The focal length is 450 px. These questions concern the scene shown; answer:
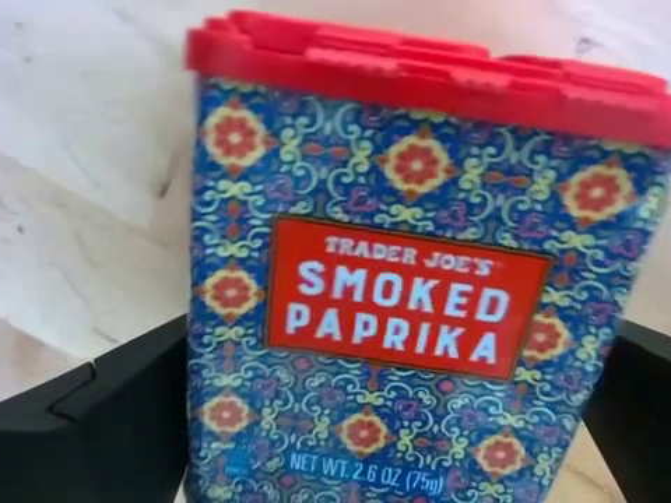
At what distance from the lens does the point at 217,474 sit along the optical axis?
77 millimetres

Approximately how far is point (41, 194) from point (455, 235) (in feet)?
0.340

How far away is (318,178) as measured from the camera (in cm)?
5.8

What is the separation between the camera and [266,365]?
7.0cm

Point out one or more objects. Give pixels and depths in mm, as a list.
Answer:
- blue patterned smoked-paprika tin (428, 292): 63 mm

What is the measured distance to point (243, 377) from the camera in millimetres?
71

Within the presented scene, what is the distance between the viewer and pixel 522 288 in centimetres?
6.1

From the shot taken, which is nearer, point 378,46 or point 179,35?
point 378,46

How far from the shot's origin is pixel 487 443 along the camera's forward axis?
71 millimetres

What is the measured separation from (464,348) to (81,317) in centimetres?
10.6

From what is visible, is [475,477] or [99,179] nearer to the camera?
[475,477]

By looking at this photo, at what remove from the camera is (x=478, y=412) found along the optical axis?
69 millimetres

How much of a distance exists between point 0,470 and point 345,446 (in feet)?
0.148

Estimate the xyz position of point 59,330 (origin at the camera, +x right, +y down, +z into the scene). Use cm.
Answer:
(-7.6, 2.2, 12.8)

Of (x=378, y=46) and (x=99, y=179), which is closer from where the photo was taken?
(x=378, y=46)

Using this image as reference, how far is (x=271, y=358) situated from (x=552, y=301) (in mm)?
41

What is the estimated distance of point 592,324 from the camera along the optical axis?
0.062 m

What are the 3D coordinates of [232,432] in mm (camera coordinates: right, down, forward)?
(-17, 29, 74)
